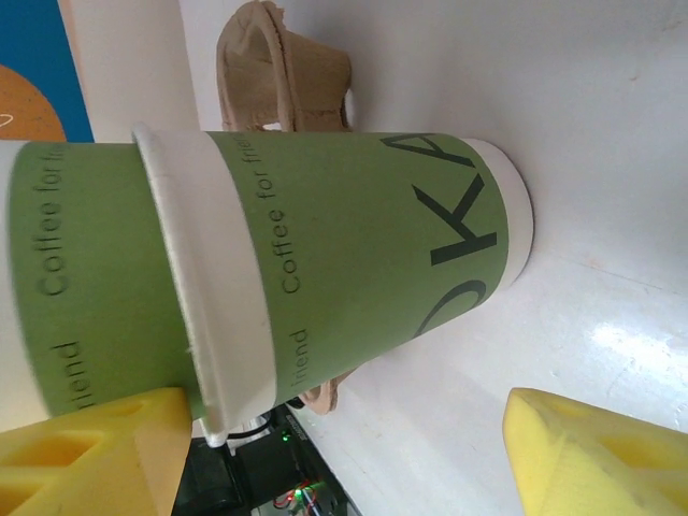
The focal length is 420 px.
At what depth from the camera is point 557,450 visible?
7.2cm

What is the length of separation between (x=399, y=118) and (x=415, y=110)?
0.47 inches

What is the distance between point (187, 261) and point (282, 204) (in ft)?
0.079

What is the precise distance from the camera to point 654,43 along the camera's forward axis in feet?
0.323

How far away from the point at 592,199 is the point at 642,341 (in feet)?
0.137

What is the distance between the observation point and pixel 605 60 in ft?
0.355

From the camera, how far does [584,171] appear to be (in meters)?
0.120

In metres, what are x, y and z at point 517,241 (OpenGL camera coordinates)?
(0.055, 0.005, -0.133)

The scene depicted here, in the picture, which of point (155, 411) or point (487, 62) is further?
point (487, 62)

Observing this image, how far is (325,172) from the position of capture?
0.101 meters

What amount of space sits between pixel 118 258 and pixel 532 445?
8.5 cm

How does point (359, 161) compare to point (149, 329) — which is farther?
point (359, 161)

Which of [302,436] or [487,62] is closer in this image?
[487,62]

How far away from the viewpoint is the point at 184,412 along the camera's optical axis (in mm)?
89

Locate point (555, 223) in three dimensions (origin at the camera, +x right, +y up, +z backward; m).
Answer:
(0.067, 0.011, -0.132)

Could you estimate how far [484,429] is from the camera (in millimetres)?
185

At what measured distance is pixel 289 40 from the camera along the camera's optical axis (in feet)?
0.578

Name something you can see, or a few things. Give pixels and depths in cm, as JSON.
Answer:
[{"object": "outer cup", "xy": [364, 237], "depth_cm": 9.8}, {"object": "brown pulp cup carrier", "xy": [286, 54], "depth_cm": 17.3}, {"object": "inner cup", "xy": [75, 278], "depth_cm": 7.2}]
